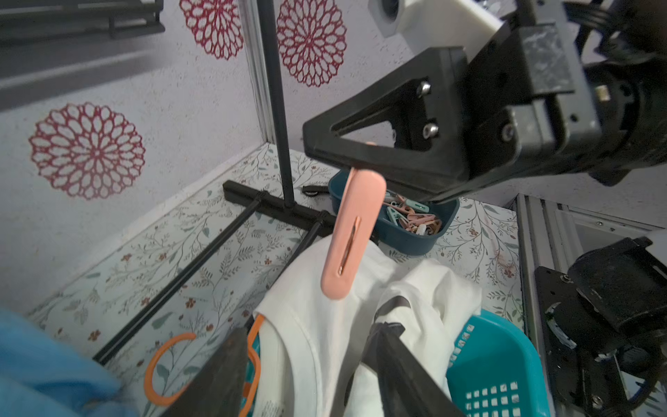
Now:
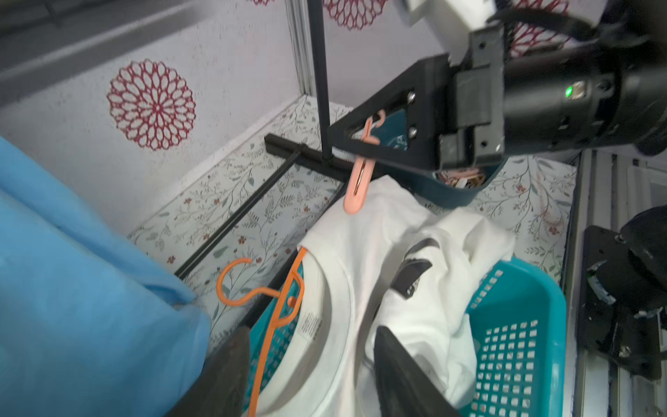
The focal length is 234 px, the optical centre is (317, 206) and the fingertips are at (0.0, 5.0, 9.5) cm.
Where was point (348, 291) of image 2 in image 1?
[314, 368]
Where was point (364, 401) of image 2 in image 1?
out of view
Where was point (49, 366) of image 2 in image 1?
out of view
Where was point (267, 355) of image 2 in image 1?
out of view
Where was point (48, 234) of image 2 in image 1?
out of view
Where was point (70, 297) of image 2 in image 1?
out of view
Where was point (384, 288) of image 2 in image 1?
[355, 362]
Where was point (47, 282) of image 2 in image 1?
out of view
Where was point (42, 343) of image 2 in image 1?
out of view
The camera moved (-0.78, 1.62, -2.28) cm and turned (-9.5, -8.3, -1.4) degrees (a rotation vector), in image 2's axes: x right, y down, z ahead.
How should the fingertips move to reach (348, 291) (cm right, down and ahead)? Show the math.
In image 1: (314, 368)
Lens distortion: small, but non-square pixels can throw off triangulation
Depth: about 26.7 cm
Right of the camera: about 3.6 cm
Down from the camera: about 9.1 cm
Offset = (right, down, depth) - fingertips = (3.6, 9.1, 26.7) - (0.0, 5.0, 9.5) = (3.6, 4.1, 17.2) cm
Between the fingers? no
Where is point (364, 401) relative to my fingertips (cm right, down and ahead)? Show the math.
In image 1: out of view, so can't triangulate
Depth: about 19.4 cm
Right of the camera: about 4.0 cm
Down from the camera: about 15.2 cm
Offset = (right, down, depth) - fingertips = (4.0, 15.2, 19.4) - (0.0, 5.0, 9.5) = (4.0, 10.2, 9.9) cm
Between the fingers? no
